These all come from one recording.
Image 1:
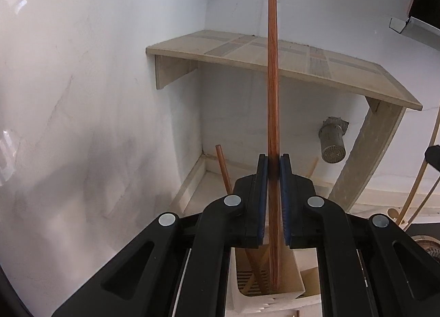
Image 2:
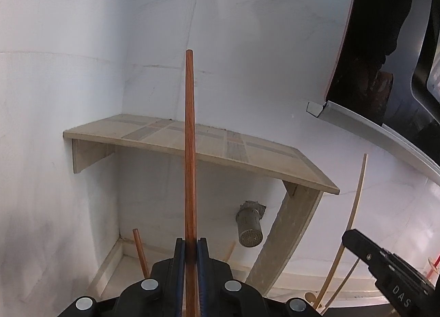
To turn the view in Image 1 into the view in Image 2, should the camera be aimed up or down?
Up.
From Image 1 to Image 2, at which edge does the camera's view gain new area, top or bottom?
Top.
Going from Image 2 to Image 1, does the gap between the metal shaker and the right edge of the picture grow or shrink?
Shrink.
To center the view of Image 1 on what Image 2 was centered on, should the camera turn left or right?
Right.
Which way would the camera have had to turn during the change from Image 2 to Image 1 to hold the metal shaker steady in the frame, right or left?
Right.
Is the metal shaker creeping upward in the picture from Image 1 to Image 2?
No.
